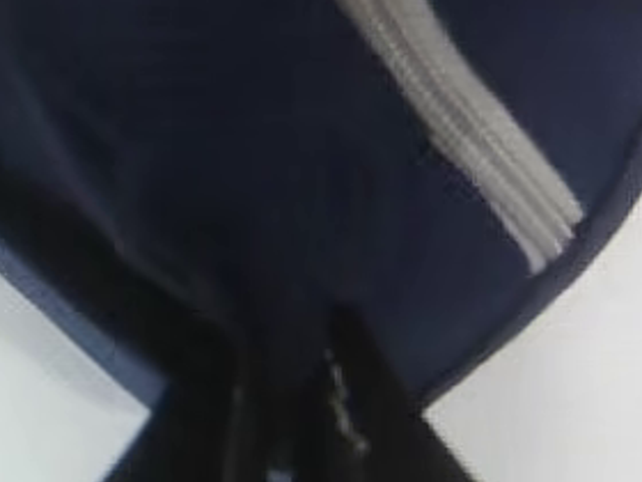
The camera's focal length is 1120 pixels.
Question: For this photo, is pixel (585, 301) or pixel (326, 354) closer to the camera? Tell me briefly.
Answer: Pixel (326, 354) is closer to the camera.

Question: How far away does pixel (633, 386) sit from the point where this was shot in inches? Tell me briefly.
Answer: Roughly 9.9 in from the viewpoint.

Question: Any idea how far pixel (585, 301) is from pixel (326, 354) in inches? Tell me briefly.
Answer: ~5.9 in

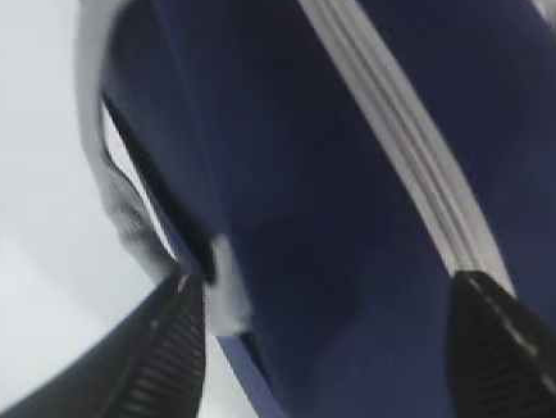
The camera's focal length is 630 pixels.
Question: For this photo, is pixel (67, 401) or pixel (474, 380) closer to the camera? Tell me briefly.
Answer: Pixel (67, 401) is closer to the camera.

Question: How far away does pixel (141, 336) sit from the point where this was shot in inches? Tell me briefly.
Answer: Roughly 3.7 in from the viewpoint.

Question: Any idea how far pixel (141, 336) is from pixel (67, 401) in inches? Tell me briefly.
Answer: ~0.7 in

